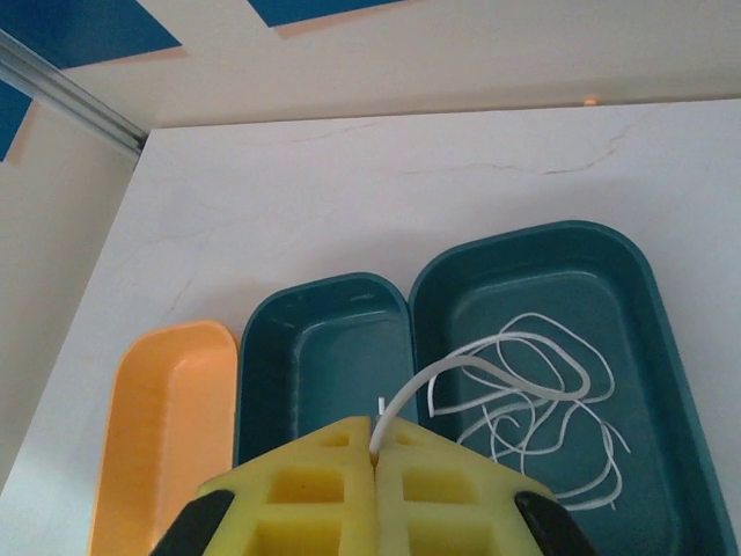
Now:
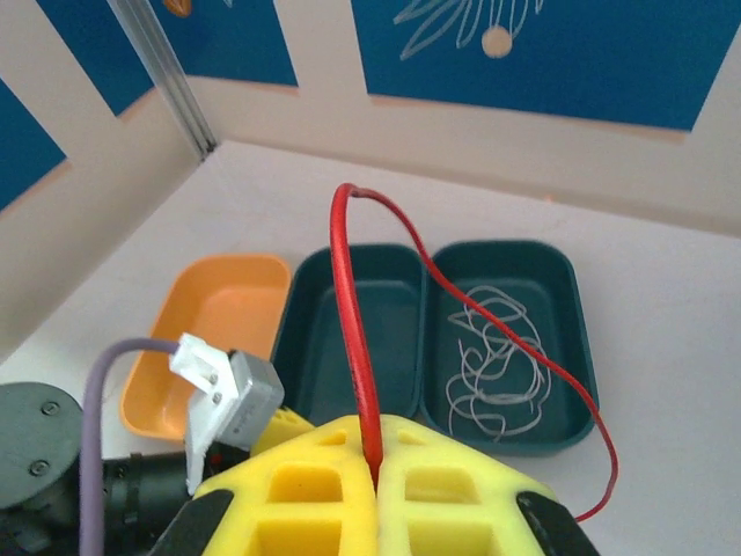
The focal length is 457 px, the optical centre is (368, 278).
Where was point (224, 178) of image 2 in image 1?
[160, 188]
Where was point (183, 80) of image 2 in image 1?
[63, 78]
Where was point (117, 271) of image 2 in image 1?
[81, 347]
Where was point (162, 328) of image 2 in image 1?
[118, 444]
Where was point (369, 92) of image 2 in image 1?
[272, 24]
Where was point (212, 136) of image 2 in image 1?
[137, 128]
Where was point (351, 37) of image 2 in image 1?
out of view
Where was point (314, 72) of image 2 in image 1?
[185, 19]
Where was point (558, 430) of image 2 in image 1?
[665, 540]
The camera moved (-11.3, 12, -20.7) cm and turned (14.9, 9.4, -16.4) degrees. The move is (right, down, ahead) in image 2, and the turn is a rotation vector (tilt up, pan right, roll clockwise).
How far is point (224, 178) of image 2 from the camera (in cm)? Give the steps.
In image 1: (160, 188)
Lens distortion: small
Corrected for the turn = (160, 188) rotated by (-14.9, -9.4, 16.4) degrees = (91, 235)
Shift in x = 91 - 224 = -133 px
Pixels from centre = 91 - 368 = -277 px
Depth = (focal length * move right - pixels from centre * move ahead) / shift = (457 * (-11.3) - (-277) * (-20.7)) / (-133) = (-5164.1 - 5733.9) / (-133) = -10898 / (-133) = 81.9 cm
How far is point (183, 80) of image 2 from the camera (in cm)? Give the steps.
In image 1: (63, 78)
Lens distortion: small
Corrected for the turn = (63, 78) rotated by (-14.9, -9.4, 16.4) degrees = (39, 105)
Shift in x = 39 - 183 = -144 px
Pixels from centre = 39 - 368 = -329 px
Depth = (focal length * move right - pixels from centre * move ahead) / shift = (457 * (-11.3) - (-329) * (-20.7)) / (-144) = (-5164.1 - 6810.3) / (-144) = -11974.4 / (-144) = 83.2 cm
